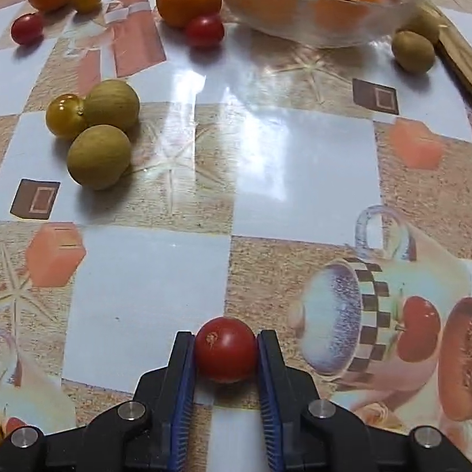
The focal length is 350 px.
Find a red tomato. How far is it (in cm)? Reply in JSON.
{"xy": [224, 343], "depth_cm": 10.9}
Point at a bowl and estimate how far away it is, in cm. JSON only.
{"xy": [320, 21], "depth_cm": 13.1}
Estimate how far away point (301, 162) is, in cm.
14.8
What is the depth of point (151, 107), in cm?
16.1
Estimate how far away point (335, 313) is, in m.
0.13
